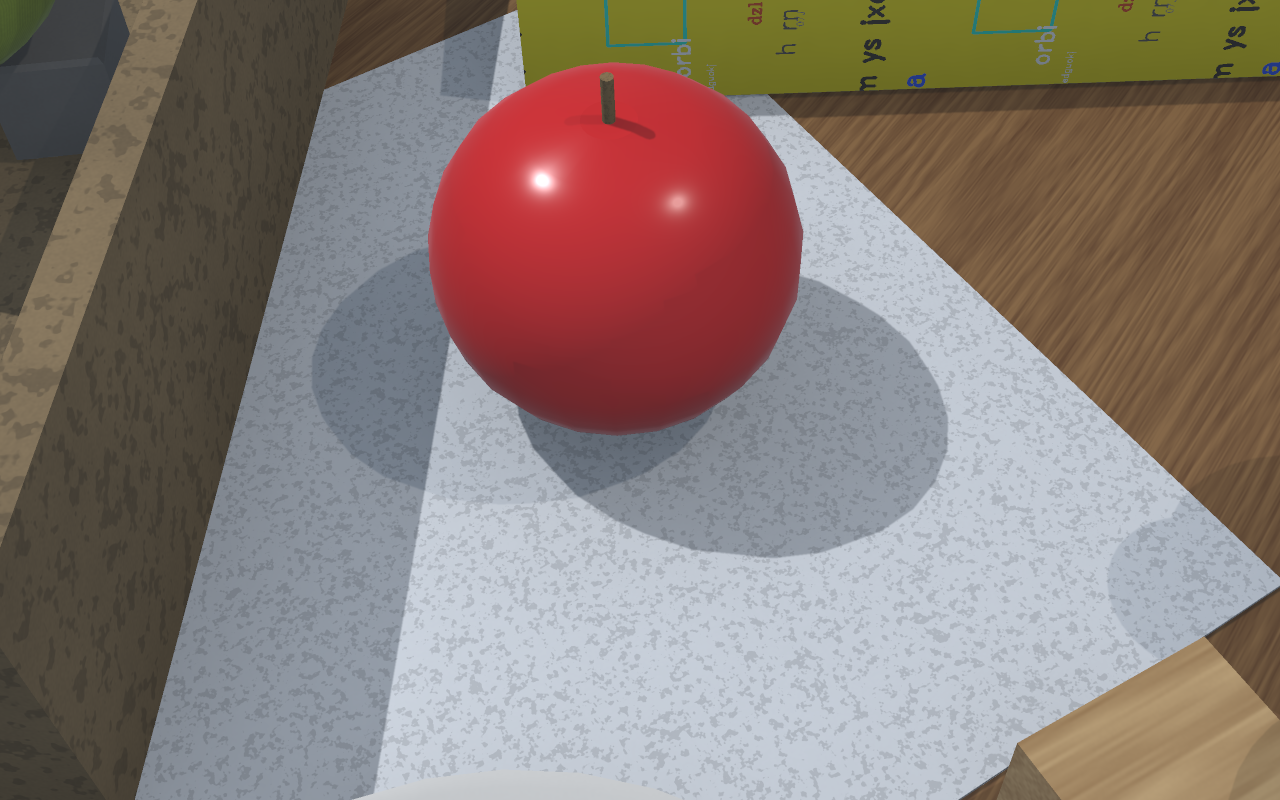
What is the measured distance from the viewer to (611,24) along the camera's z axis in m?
0.377

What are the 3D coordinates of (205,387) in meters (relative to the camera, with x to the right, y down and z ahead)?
(-0.087, -0.003, 0.316)

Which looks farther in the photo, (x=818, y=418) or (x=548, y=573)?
(x=818, y=418)

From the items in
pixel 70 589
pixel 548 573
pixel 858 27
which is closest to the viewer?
pixel 70 589

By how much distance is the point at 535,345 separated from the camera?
0.949 ft

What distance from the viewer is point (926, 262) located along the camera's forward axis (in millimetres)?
359

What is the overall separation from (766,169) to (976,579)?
8.9 centimetres

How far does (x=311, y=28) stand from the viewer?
1.274ft

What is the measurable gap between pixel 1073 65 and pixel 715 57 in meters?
0.089

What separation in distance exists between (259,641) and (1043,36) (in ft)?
0.762

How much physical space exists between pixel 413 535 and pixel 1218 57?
231 millimetres

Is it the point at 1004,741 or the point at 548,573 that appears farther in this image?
the point at 548,573

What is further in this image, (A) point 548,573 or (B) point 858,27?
(B) point 858,27

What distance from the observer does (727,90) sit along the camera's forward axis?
394 millimetres

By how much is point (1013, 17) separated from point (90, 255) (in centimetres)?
22.5

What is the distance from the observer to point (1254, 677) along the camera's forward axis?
0.963 ft

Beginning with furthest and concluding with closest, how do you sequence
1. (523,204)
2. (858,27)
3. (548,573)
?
(858,27), (548,573), (523,204)

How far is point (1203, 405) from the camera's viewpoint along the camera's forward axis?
13.12 inches

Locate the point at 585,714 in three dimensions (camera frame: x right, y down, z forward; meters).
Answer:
(-0.010, 0.058, 0.291)

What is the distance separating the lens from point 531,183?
0.285 metres

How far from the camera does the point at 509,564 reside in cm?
31.2

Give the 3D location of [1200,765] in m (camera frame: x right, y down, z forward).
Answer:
(0.086, 0.056, 0.243)

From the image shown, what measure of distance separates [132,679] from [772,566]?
121 mm
